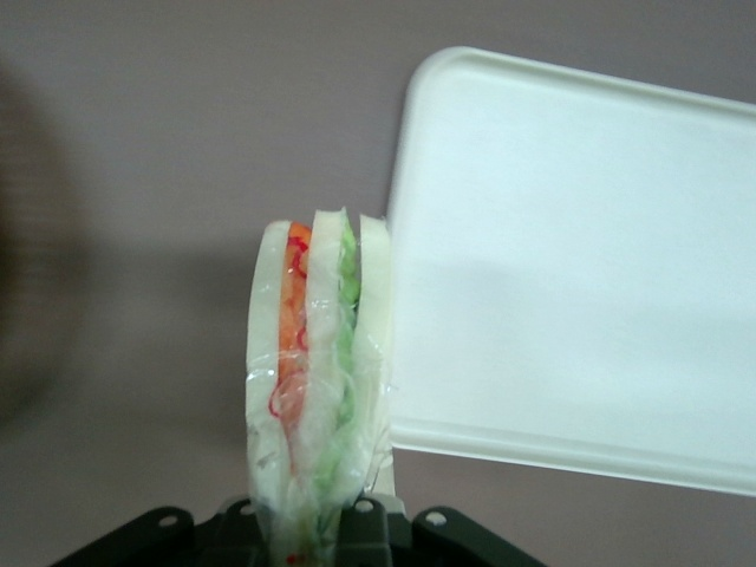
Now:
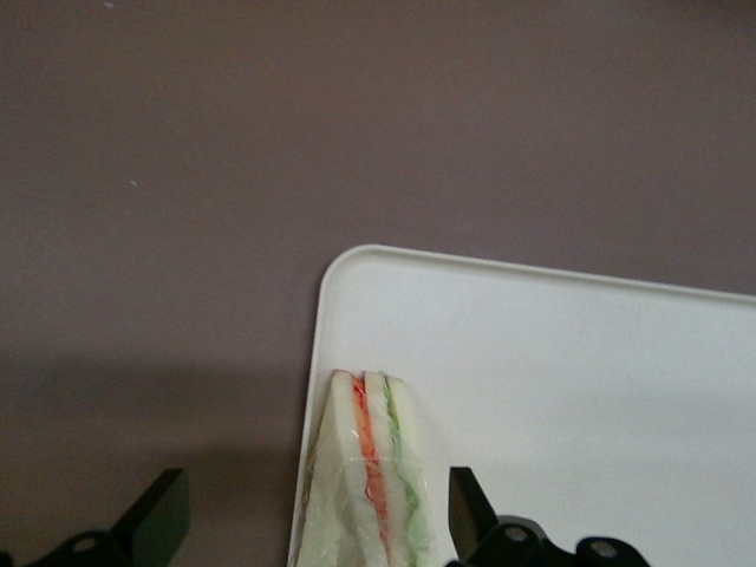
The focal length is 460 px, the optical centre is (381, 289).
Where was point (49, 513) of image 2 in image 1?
[155, 294]
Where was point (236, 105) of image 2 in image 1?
out of view
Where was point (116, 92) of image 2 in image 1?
out of view
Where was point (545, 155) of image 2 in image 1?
out of view
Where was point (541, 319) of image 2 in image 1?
[629, 144]
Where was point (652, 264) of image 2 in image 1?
out of view
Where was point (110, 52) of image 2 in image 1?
out of view
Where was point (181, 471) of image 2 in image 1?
on the gripper
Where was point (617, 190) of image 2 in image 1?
out of view
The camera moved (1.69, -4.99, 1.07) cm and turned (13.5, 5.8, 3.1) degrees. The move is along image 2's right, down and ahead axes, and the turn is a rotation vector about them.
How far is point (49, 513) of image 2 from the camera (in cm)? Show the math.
In image 1: (155, 294)
Lens distortion: small
Without the rotation = (155, 294) rotated by (-13.5, -5.8, -3.1) degrees = (88, 423)
Disparity in y = 423 - 513 = -90 px
Pixels from centre = 423 - 289 = 134 px
Depth = (focal length · move down - pixels from centre · move ahead) / disparity = (460 · (-4.99) - 134 · 1.07) / (-90) = (-2295.4 - 143.38) / (-90) = -2438.78 / (-90) = 27.1 cm
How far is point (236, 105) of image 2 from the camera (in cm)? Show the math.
In image 1: out of view, so can't triangulate
Depth by eye ≈ 30.7 cm
